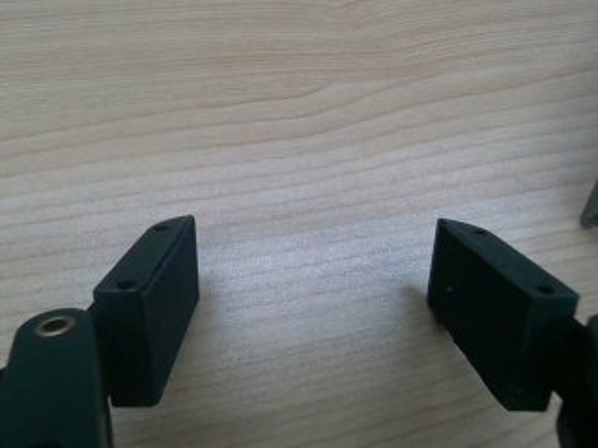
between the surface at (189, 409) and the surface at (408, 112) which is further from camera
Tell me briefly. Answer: I'd go with the surface at (408, 112).
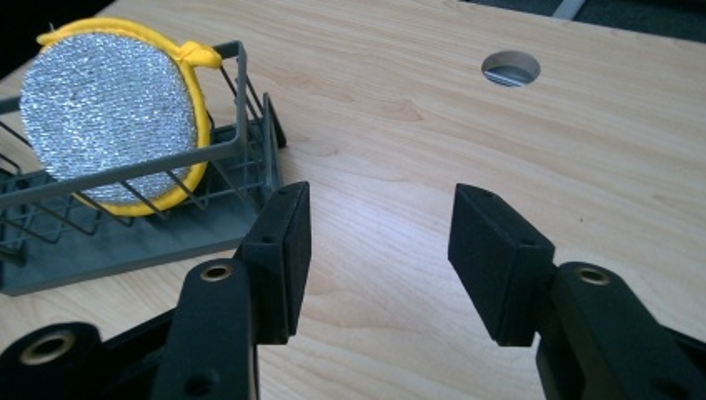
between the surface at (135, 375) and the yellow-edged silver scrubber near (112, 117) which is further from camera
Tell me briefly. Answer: I'd go with the yellow-edged silver scrubber near (112, 117).
